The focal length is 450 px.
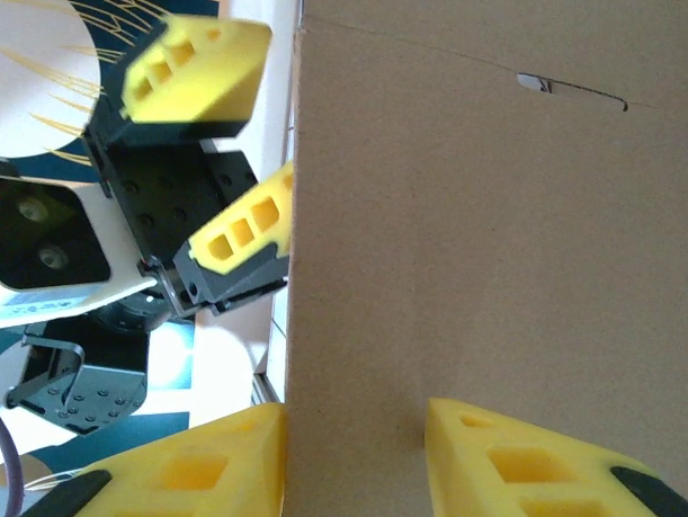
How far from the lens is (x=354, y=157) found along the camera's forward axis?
9.9 cm

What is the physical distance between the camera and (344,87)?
99 millimetres

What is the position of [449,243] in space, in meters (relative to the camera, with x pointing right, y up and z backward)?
(0.025, 0.003, -0.105)

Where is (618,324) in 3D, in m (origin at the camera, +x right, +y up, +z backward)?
(0.077, -0.018, -0.122)

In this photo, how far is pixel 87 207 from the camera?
0.175m

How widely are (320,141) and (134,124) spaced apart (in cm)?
11.6

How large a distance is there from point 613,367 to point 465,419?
0.215 feet

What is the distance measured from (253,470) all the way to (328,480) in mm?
30

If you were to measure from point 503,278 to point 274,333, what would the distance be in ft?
2.079

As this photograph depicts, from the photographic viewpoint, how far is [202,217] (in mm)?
203

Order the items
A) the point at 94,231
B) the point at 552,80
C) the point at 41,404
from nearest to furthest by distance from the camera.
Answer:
the point at 552,80
the point at 94,231
the point at 41,404

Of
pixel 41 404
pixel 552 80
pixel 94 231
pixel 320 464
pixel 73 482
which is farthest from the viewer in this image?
pixel 41 404

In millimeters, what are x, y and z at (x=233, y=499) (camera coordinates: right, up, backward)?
(-14, -31, -57)

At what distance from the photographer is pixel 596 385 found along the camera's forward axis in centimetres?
11.6

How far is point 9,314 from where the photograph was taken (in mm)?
149

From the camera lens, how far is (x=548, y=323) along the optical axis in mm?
113

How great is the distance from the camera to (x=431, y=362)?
10.0cm

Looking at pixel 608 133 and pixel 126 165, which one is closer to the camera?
pixel 608 133

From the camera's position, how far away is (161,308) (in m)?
0.244

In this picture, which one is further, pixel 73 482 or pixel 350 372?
pixel 350 372

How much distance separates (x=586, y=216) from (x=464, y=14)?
0.206ft

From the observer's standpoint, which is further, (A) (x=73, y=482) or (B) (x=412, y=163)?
(B) (x=412, y=163)

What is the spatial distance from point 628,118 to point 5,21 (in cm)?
79.4
